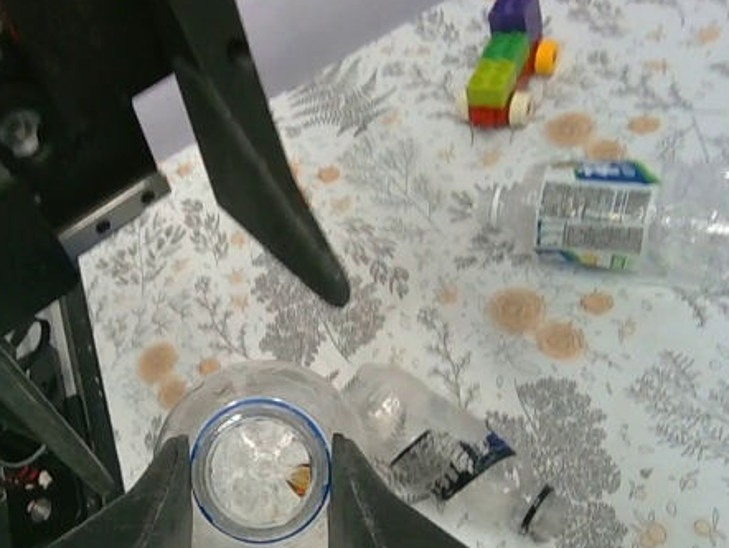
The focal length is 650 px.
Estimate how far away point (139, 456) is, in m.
0.538
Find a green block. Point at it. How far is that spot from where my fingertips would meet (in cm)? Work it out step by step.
Where the fingertips would meet: at (266, 452), depth ~ 14.9 cm
Green block: at (493, 80), depth ~ 53.4 cm
Forward = object depth - fingertip depth = 53.4 - 14.9 = 38.5 cm
Right of the fingertips ~ 18.5 cm
Down from the fingertips ~ -25.9 cm
Straight-line distance = sqrt(forward**2 + right**2 + down**2) = sqrt(38.5**2 + 18.5**2 + (-25.9)**2) = 50.0 cm
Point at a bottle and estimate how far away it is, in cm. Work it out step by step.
Location: (703, 225)
Edge pixels: (635, 271), (642, 164)
Apparent size = sqrt((642 - 635)**2 + (271 - 164)**2) = 107 px
Real size ~ 7.0 cm
Distance from the camera = focal length * real size / apparent size = 650 * 7.0 / 107 = 42.5 cm
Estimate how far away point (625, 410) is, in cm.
41.6
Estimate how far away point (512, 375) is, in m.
0.455
